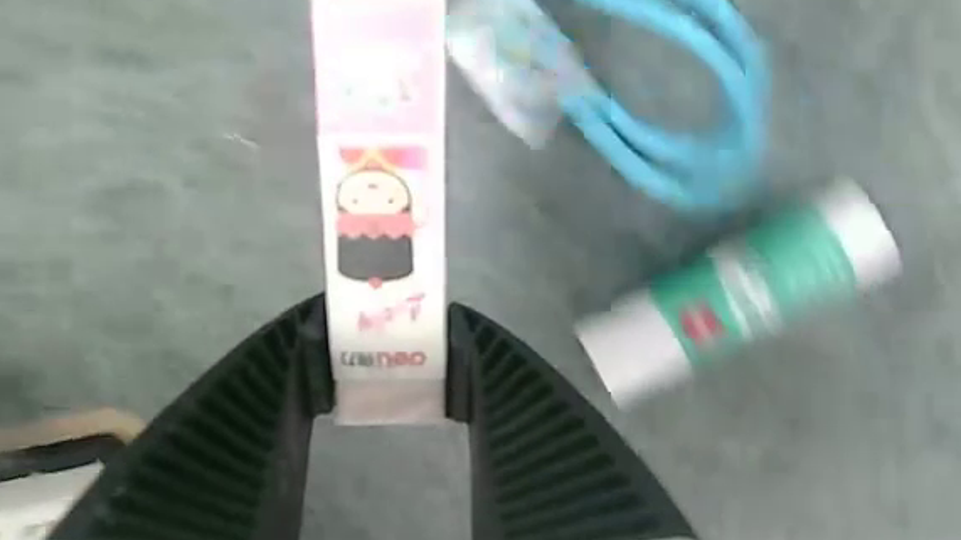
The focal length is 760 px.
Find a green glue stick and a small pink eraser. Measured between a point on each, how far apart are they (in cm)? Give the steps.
Green glue stick: pixel (743, 288), depth ≈ 19.5 cm
Small pink eraser: pixel (376, 187), depth ≈ 11.3 cm
Difference across the image ≈ 9.0 cm
Depth difference = 19.5 - 11.3 = 8.2 cm
Distance = sqrt(difference across the image^2 + depth difference^2) = sqrt(9.0^2 + 8.2^2) = 12.2 cm
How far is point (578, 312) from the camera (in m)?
0.209
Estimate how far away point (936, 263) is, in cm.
21.7
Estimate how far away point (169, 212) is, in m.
0.188
